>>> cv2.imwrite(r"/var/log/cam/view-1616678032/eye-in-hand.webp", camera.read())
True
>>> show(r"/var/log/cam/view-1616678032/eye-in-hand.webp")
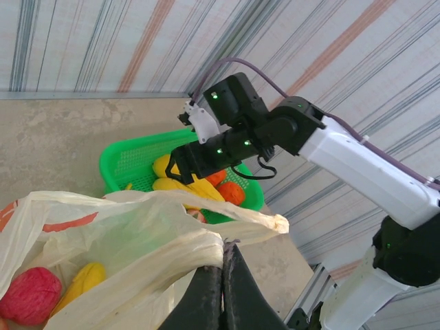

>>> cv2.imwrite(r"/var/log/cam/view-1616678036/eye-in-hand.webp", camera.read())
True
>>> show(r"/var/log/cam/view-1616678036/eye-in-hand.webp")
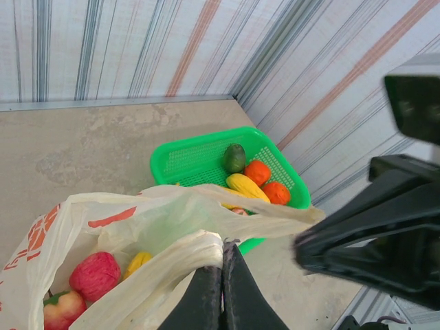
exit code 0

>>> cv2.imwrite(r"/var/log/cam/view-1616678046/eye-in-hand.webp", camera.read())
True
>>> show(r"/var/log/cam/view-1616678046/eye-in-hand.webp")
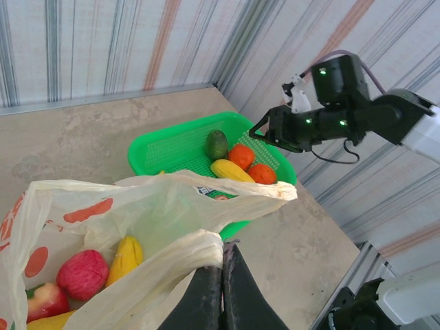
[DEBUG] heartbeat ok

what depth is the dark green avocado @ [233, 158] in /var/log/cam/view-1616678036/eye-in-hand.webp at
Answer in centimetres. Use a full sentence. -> The scene depth at the dark green avocado @ [233, 158] in /var/log/cam/view-1616678036/eye-in-hand.webp is 68.1cm.
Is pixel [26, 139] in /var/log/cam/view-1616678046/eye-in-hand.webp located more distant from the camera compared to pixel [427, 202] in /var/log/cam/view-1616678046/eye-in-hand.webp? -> No
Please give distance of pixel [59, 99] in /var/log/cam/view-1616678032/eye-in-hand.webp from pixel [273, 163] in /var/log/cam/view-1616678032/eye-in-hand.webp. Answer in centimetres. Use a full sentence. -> Pixel [273, 163] in /var/log/cam/view-1616678032/eye-in-hand.webp lies at a distance from pixel [59, 99] in /var/log/cam/view-1616678032/eye-in-hand.webp of about 62.9cm.
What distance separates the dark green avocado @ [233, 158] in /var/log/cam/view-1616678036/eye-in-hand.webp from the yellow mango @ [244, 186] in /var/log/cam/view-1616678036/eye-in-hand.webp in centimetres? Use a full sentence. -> The distance from the dark green avocado @ [233, 158] in /var/log/cam/view-1616678036/eye-in-hand.webp to the yellow mango @ [244, 186] in /var/log/cam/view-1616678036/eye-in-hand.webp is 7.6cm.
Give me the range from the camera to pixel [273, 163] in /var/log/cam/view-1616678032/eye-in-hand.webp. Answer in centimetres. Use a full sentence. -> The depth of pixel [273, 163] in /var/log/cam/view-1616678032/eye-in-hand.webp is 88.6cm.
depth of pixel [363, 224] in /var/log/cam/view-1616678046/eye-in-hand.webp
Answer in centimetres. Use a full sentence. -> In camera coordinates, pixel [363, 224] in /var/log/cam/view-1616678046/eye-in-hand.webp has a depth of 79.2cm.
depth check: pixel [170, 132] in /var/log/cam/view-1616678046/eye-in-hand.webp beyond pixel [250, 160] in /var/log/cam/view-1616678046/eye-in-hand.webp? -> No
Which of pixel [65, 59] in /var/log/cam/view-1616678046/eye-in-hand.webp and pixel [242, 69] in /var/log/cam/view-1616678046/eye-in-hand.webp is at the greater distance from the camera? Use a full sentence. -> Between pixel [65, 59] in /var/log/cam/view-1616678046/eye-in-hand.webp and pixel [242, 69] in /var/log/cam/view-1616678046/eye-in-hand.webp, the object deeper in the scene is pixel [242, 69] in /var/log/cam/view-1616678046/eye-in-hand.webp.
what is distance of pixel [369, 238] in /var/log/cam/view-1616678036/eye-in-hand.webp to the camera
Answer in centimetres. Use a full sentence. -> The distance between the camera and pixel [369, 238] in /var/log/cam/view-1616678036/eye-in-hand.webp comes out to 13.8cm.
